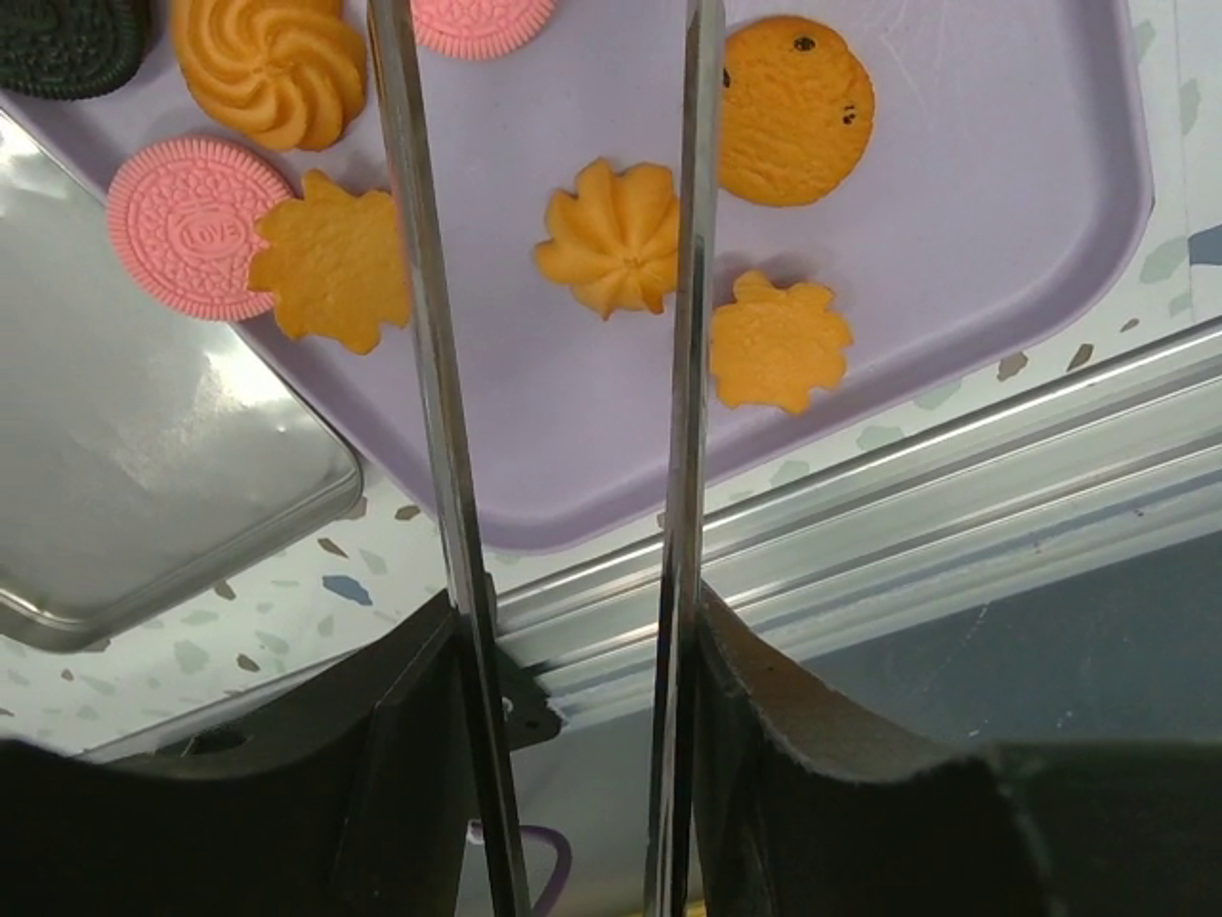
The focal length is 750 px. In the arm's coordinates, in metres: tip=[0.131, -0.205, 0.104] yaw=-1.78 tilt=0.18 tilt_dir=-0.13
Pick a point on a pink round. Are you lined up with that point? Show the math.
Pink round: at (186, 226)
Going straight down, the gripper lands at: (596, 359)
Gap right in the picture ≈ -0.099 m
Gap up in the picture ≈ 0.044 m
Picture right, in the arm's axes = (cos(yaw), sin(yaw)) = (cos(-1.78), sin(-1.78)) = (-0.208, -0.978)
Picture up, in the arm's axes = (-sin(yaw), cos(yaw)) = (0.978, -0.208)
Move = gap right × picture right + gap up × picture up = -0.099 × (-0.208, -0.978) + 0.044 × (0.978, -0.208) = (0.064, 0.088) m
Target = tip + move = (0.131, -0.205) + (0.064, 0.088) = (0.195, -0.117) m
Distance to move = √(0.064² + 0.088²) = 0.109 m
Lined up (within 0.02 m)? 0.109 ≥ 0.02, so no
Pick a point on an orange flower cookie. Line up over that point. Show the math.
Orange flower cookie: at (611, 239)
Going straight down, the gripper lands at: (596, 359)
Gap right in the picture ≈ 0.004 m
Gap up in the picture ≈ 0.041 m
Picture right, in the arm's axes = (cos(yaw), sin(yaw)) = (cos(-1.78), sin(-1.78)) = (-0.208, -0.978)
Picture up, in the arm's axes = (-sin(yaw), cos(yaw)) = (0.978, -0.208)
Move = gap right × picture right + gap up × picture up = 0.004 × (-0.208, -0.978) + 0.041 × (0.978, -0.208) = (0.039, -0.012) m
Target = tip + move = (0.131, -0.205) + (0.039, -0.012) = (0.170, -0.217) m
Distance to move = √(0.039² + (-0.012)²) = 0.041 m
Lined up to begin with (within 0.02 m)? 0.041 ≥ 0.02, so no
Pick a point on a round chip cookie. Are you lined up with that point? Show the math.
Round chip cookie: at (793, 111)
Going straight down, the gripper lands at: (596, 359)
Gap right in the picture ≈ 0.045 m
Gap up in the picture ≈ 0.070 m
Picture right, in the arm's axes = (cos(yaw), sin(yaw)) = (cos(-1.78), sin(-1.78)) = (-0.208, -0.978)
Picture up, in the arm's axes = (-sin(yaw), cos(yaw)) = (0.978, -0.208)
Move = gap right × picture right + gap up × picture up = 0.045 × (-0.208, -0.978) + 0.070 × (0.978, -0.208) = (0.059, -0.059) m
Target = tip + move = (0.131, -0.205) + (0.059, -0.059) = (0.190, -0.264) m
Distance to move = √(0.059² + (-0.059)²) = 0.083 m
Lined up (within 0.02 m)? 0.083 ≥ 0.02, so no
